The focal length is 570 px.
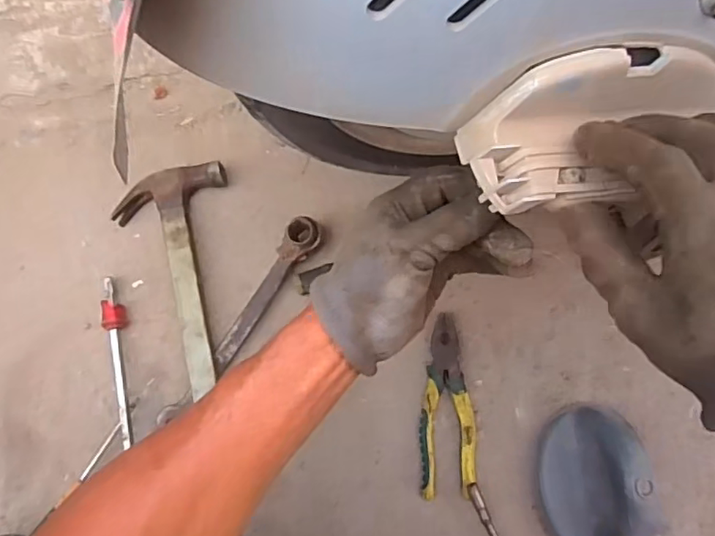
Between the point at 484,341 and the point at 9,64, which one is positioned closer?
the point at 484,341

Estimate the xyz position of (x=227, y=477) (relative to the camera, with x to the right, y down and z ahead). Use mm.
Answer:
(-73, 120, 328)

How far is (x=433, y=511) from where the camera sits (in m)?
0.574

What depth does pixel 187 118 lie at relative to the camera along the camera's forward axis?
0.706 metres

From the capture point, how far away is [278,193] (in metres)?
0.682

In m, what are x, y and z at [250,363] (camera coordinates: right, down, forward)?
(-0.062, 0.057, 0.343)

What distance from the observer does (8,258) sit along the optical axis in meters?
0.698

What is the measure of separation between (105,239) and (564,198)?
0.559 metres

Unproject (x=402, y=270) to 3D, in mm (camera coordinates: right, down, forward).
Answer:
(26, 2, 322)

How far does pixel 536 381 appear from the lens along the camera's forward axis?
1.978ft

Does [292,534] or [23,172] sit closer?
[292,534]

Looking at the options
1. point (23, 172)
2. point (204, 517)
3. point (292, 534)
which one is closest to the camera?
point (204, 517)

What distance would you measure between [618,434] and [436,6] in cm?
42.8

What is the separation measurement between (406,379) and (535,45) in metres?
0.409

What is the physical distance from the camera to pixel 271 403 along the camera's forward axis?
1.106 ft

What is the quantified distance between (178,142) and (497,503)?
54.4 centimetres

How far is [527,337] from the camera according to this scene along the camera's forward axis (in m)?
0.613

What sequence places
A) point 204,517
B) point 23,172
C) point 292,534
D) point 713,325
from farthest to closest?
point 23,172 → point 292,534 → point 204,517 → point 713,325

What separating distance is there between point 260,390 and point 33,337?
0.455 m

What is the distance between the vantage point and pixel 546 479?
1.853 feet

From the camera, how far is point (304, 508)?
0.597 meters

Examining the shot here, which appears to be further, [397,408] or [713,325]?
[397,408]
